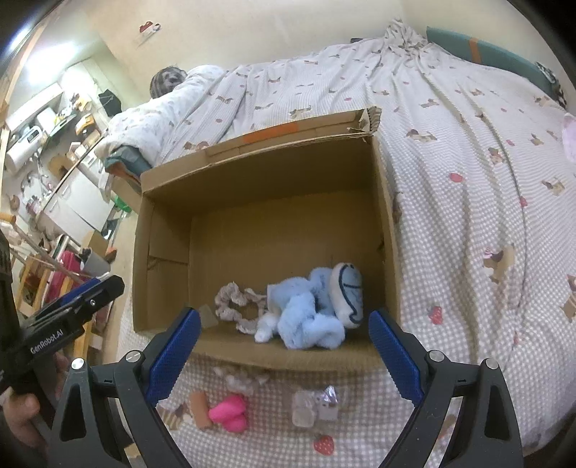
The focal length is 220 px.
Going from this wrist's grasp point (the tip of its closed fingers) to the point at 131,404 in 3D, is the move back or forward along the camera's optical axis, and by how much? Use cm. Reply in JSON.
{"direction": "back", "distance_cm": 8.8}

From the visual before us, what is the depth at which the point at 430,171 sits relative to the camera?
0.879ft

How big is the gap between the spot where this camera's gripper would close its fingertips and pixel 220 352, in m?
0.099

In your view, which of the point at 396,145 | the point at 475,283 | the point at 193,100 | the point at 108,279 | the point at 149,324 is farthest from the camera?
the point at 193,100

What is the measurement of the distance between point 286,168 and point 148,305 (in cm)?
23.7

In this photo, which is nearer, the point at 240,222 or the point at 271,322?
the point at 271,322

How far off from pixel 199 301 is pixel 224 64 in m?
1.642

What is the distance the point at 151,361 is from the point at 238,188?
0.225 meters

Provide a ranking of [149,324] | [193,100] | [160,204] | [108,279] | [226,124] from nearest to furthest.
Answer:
[108,279]
[149,324]
[160,204]
[226,124]
[193,100]

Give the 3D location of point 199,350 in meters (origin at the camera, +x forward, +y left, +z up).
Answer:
(0.182, 0.081, -0.095)

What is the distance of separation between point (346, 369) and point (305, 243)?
160 mm

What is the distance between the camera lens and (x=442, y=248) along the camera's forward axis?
0.221 metres

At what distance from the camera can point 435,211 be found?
0.793 ft

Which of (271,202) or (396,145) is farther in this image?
(396,145)

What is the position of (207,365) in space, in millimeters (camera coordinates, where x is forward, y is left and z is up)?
(242, 100, -147)

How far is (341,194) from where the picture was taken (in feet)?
0.859

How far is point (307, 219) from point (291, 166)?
0.253 feet

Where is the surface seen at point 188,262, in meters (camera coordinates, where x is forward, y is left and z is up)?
(0.323, 0.153, -0.021)

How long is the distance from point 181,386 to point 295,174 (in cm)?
30.7

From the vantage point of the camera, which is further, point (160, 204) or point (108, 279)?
point (160, 204)

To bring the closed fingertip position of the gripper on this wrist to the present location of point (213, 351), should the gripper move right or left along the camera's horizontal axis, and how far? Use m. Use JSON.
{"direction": "left", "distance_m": 0.068}

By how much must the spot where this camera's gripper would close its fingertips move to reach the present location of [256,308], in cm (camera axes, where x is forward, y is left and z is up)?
(14.0, 3.8, -3.8)

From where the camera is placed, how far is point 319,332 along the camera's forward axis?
0.184 m

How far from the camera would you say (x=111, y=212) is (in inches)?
82.88

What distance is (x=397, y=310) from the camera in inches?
5.30

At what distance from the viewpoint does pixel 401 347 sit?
7.4 cm

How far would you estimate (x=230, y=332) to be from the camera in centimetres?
26.2
